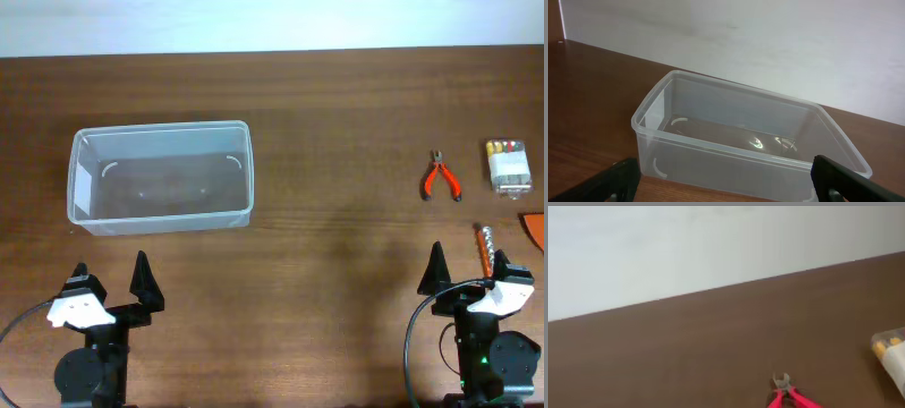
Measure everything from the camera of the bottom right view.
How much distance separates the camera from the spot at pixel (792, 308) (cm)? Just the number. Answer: 52.8
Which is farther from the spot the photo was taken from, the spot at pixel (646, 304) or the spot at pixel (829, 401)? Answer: spot at pixel (646, 304)
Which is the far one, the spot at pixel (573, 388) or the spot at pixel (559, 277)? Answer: spot at pixel (559, 277)
